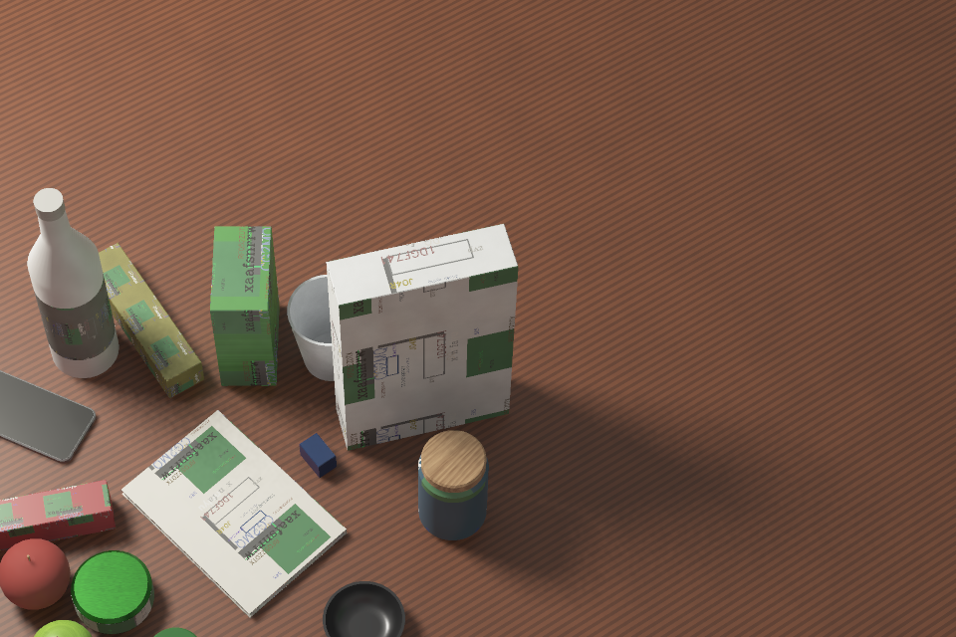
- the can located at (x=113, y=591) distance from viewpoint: 2.4 meters.
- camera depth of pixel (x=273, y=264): 2.5 meters.
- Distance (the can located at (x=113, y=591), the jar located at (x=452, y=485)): 0.4 meters.
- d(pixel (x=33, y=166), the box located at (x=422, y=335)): 0.6 meters.
